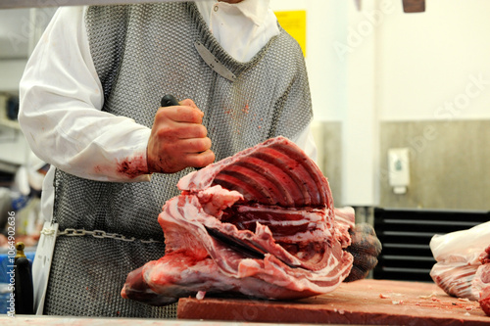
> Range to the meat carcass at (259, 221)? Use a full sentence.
The range from the camera to the meat carcass at (259, 221) is 1213 millimeters.
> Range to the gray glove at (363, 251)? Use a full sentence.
The range from the camera to the gray glove at (363, 251) is 1406 millimeters.
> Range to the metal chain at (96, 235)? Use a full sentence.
The range from the camera to the metal chain at (96, 235) is 1438 millimeters.
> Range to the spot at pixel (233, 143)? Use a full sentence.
The range from the camera to the spot at pixel (233, 143) is 1501 millimeters.
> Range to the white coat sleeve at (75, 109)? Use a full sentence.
The range from the camera to the white coat sleeve at (75, 109) is 1303 millimeters.
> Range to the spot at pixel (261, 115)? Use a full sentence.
The range from the camera to the spot at pixel (261, 115) is 1540 millimeters.
